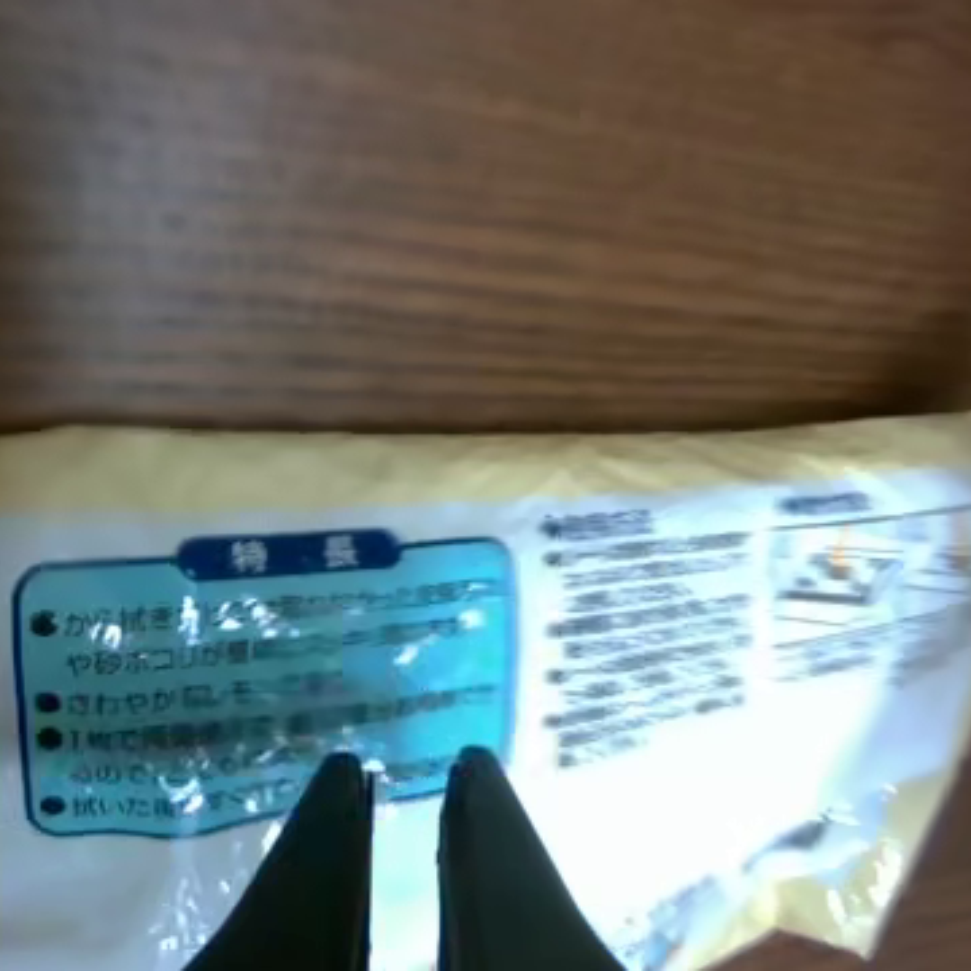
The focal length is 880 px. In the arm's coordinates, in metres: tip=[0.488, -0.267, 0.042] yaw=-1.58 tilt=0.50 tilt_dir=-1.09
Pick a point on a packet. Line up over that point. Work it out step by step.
Packet: at (160, 610)
Spot straight below the gripper: (294, 696)
Gap right in the picture ≈ -0.016 m
Gap up in the picture ≈ 0.013 m
Picture right, in the arm's axes = (cos(yaw), sin(yaw)) = (cos(-1.58), sin(-1.58)) = (-0.009, -1.000)
Picture up, in the arm's axes = (-sin(yaw), cos(yaw)) = (1.000, -0.009)
Move = gap right × picture right + gap up × picture up = -0.016 × (-0.009, -1.000) + 0.013 × (1.000, -0.009) = (0.013, 0.016) m
New position = tip + move = (0.488, -0.267) + (0.013, 0.016) = (0.501, -0.251) m
Distance to move = √(0.013² + 0.016²) = 0.021 m
Lined up before moving (within 0.02 m)? 0.021 ≥ 0.02, so no
